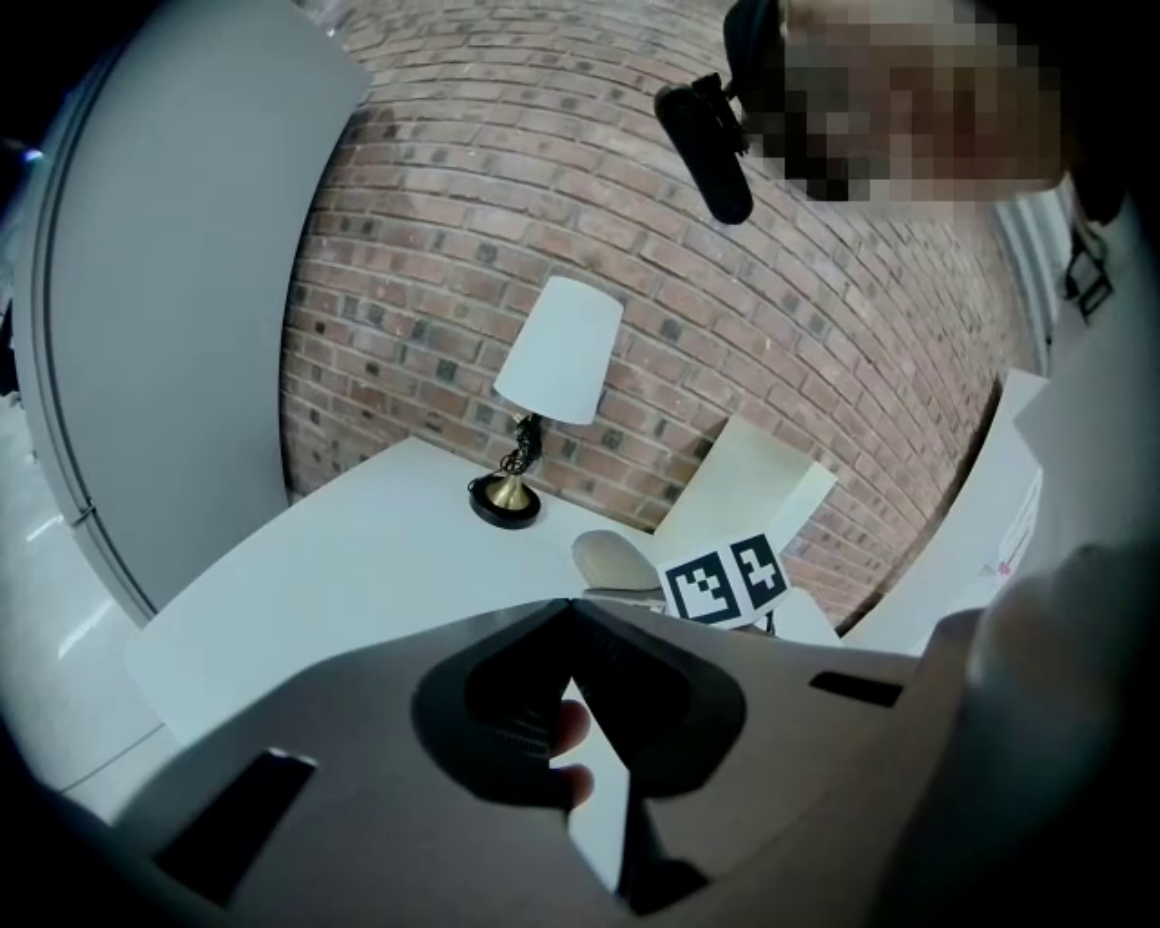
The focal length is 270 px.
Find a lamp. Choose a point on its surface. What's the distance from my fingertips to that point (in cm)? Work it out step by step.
Where the fingertips would meet: pixel (596, 589), depth ≈ 11.0 cm
Lamp: pixel (553, 372), depth ≈ 33.8 cm
Forward = object depth − fingertip depth = 33.8 − 11.0 = 22.8 cm
Right of the fingertips ≈ -3.9 cm
Down from the fingertips ≈ -17.1 cm
Distance = √(forward² + right² + down²) = √(22.8² + (-3.9)² + (-17.1)²) = 28.8 cm
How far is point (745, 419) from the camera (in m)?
0.521
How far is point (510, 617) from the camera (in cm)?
8.9
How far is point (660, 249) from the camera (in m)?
0.401
